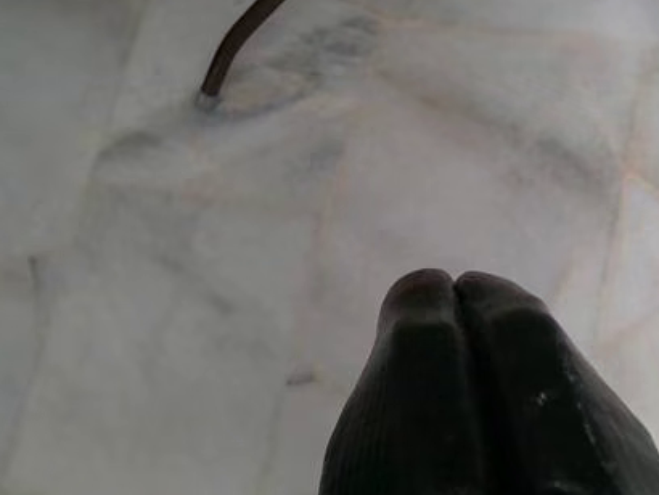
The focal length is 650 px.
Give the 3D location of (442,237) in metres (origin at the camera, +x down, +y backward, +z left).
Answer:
(-0.011, -0.694, -0.124)

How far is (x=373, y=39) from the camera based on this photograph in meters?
0.780

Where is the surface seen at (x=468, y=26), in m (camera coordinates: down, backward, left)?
(-0.262, -0.754, -0.165)

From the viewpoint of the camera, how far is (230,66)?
0.829 meters

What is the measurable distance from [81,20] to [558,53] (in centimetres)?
63.6

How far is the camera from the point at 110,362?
2.563 ft

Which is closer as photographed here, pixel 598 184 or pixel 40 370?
pixel 598 184

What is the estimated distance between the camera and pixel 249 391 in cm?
71.6

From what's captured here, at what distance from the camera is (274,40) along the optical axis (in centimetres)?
81.8

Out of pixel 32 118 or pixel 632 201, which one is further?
pixel 32 118

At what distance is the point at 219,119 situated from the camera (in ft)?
2.671

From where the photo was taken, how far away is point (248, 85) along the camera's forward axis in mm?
813

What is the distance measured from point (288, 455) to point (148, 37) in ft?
1.856

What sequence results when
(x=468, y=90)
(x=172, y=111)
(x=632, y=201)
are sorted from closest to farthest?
(x=632, y=201), (x=468, y=90), (x=172, y=111)

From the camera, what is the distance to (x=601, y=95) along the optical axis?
0.685m

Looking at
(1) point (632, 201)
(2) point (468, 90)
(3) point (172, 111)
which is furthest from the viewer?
(3) point (172, 111)

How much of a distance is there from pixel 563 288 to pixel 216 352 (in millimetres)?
385

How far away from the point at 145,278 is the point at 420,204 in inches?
13.38

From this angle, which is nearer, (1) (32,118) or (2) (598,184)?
(2) (598,184)

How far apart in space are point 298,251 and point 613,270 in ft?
1.115

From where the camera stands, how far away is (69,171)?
2.848 feet

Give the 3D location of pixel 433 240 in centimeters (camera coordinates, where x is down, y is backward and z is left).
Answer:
(-0.8, -69.6, -11.3)

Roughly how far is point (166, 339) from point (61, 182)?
269mm
